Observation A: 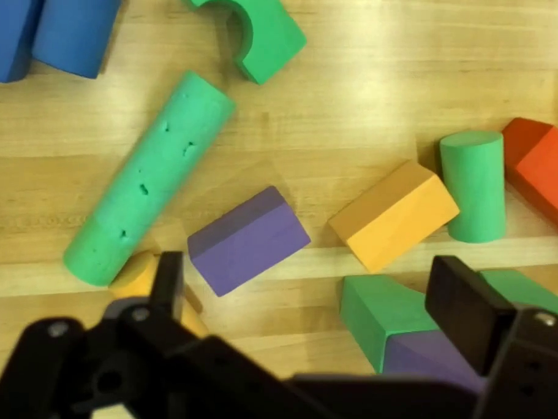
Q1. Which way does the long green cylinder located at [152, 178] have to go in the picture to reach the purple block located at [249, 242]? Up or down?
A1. down

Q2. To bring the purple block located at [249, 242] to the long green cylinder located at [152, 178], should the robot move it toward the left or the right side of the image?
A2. left

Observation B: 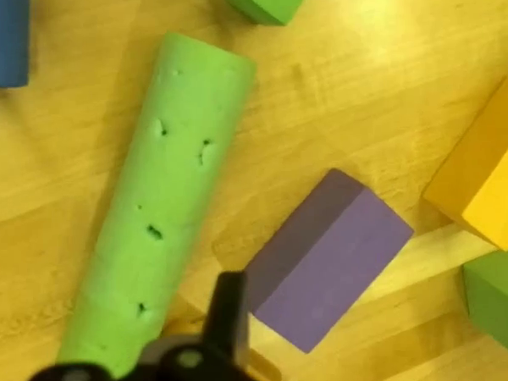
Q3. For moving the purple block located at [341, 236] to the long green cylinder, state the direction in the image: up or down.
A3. up

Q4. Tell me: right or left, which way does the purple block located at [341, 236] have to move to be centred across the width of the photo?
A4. left

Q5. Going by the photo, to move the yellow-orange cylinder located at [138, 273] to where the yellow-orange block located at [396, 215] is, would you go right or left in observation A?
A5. right

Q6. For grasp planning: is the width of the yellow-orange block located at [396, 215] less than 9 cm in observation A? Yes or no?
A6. yes

